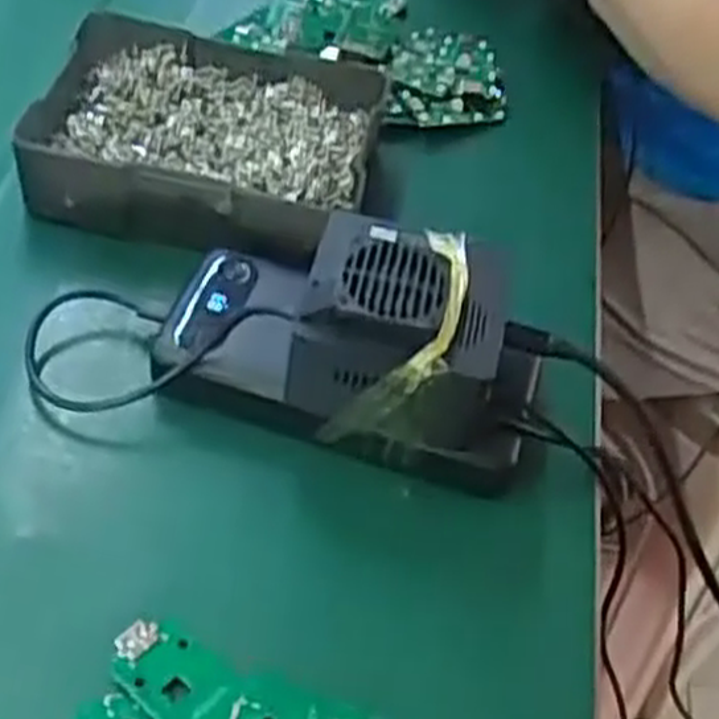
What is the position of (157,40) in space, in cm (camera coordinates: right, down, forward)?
(-10.5, -16.7, 54.0)

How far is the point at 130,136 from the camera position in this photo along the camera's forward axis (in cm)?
51.2

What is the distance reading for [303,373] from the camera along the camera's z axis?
393 millimetres

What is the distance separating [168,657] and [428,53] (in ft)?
1.279

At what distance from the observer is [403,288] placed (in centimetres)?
37.8

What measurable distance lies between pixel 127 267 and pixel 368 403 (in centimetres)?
17.4

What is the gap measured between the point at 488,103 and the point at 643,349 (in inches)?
8.88

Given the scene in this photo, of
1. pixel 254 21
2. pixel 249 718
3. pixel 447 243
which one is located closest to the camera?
pixel 249 718

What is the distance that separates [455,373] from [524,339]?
0.195 feet

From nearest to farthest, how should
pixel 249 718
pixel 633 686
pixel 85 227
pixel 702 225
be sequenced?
pixel 249 718
pixel 85 227
pixel 702 225
pixel 633 686

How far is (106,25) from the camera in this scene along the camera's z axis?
0.536m

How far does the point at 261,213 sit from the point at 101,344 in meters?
0.093

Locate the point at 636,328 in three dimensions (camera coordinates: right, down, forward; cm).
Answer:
(18.7, -2.1, 70.1)

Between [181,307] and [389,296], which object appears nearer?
[389,296]

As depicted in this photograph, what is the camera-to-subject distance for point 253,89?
53.7cm

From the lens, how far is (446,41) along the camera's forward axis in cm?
61.2

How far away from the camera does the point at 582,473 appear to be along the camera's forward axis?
0.431 m

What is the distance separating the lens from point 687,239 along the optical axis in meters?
0.696

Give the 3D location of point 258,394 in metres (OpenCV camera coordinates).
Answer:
(-0.041, 0.014, 0.423)

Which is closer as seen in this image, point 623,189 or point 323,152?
point 323,152

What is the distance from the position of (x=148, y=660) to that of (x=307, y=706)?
0.057 meters

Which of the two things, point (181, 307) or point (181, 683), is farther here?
point (181, 307)

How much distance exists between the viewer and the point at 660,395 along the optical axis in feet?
2.551
